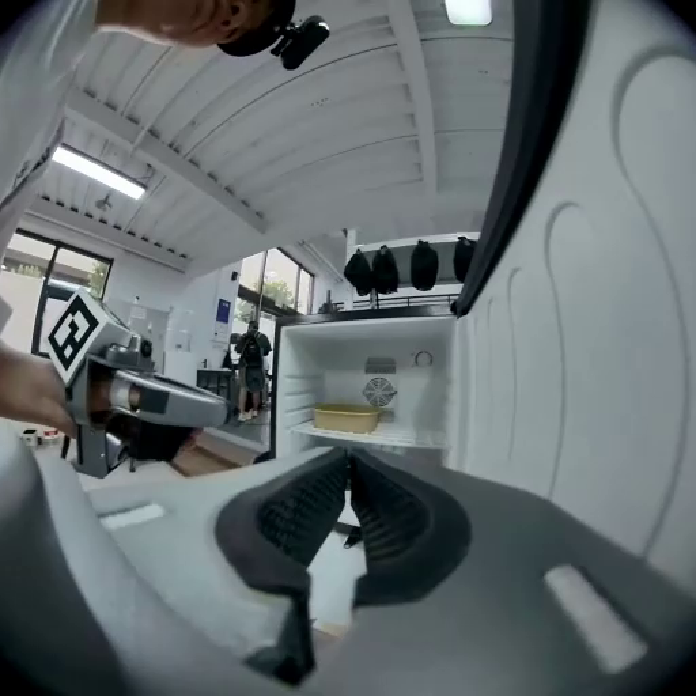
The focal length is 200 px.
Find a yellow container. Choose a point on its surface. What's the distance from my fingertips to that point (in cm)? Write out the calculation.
Where the fingertips would meet: pixel (335, 442), depth ≈ 10.7 cm
Yellow container: pixel (345, 419), depth ≈ 46.2 cm
Ahead = object depth − fingertip depth = 46.2 − 10.7 = 35.5 cm
Right of the fingertips ≈ 0.2 cm
Down from the fingertips ≈ 11.8 cm
Straight-line distance = √(ahead² + right² + down²) = √(35.5² + 0.2² + 11.8²) = 37.4 cm
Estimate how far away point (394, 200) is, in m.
1.83
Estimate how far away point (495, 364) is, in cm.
17.7
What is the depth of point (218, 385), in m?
3.44
